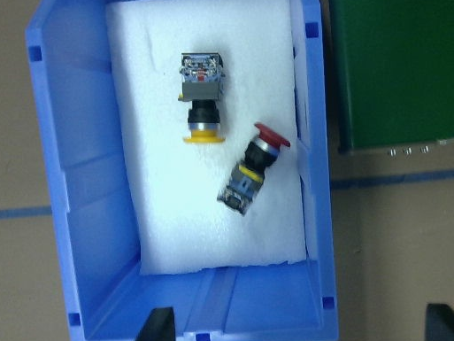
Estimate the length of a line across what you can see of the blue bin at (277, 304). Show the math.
Real span ~ 20.6 cm
Edges: (44, 157), (325, 141)
Span in the image = sqrt((325 - 44)**2 + (157 - 141)**2) = 281 px
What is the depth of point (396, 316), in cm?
46.7
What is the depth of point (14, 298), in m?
0.47
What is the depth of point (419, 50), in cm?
34.7
